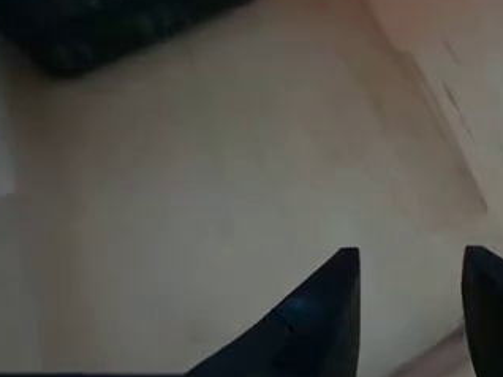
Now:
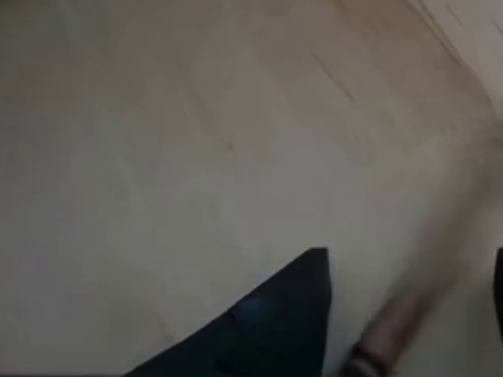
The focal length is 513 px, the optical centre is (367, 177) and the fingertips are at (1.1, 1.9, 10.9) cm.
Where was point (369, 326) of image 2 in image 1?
out of view
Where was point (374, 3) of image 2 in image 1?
[407, 114]
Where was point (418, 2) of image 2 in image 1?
[441, 116]
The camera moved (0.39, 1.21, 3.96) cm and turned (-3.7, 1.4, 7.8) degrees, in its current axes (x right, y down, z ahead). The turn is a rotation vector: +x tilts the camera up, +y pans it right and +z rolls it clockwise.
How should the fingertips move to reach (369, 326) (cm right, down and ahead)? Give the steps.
Same point in image 1: out of view, so can't triangulate
Estimated depth ≈ 10.3 cm
Right of the camera = (x - centre x) * depth / focal length = (369 - 367) * 10.3 / 513 = 0.0 cm
Down from the camera = (y - centre y) * depth / focal length = (326 - 177) * 10.3 / 513 = 3.0 cm
Offset = (right, down, depth) - fingertips = (0.0, 3.0, 10.3) - (1.1, 1.9, 10.9) = (-1.1, 1.1, -0.6) cm
Between the fingers? yes
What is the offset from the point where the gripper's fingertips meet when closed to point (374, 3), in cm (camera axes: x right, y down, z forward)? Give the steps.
Same point in image 1: (407, 114)
Lens distortion: small
Without the rotation = (407, 114) rotated by (3.7, -1.4, -7.8) degrees = (384, 76)
Shift in y = 76 - 3 = 73 px
Pixels from centre = 76 - 177 = -101 px
Depth = (focal length * move down - pixels from centre * move ahead) / shift = (513 * 1.21 - (-101) * 3.96) / 73 = (620.73 - (-399.96)) / 73 = 1020.69 / 73 = 14.0 cm
Right of the camera = (x - centre x) * depth / focal length = (374 - 367) * 14.0 / 513 = 0.2 cm
Down from the camera = (y - centre y) * depth / focal length = (3 - 177) * 14.0 / 513 = -4.7 cm
Offset = (right, down, depth) - fingertips = (0.2, -4.7, 14.0) - (1.1, 1.9, 10.9) = (-0.9, -6.6, 3.1) cm
Between the fingers? no
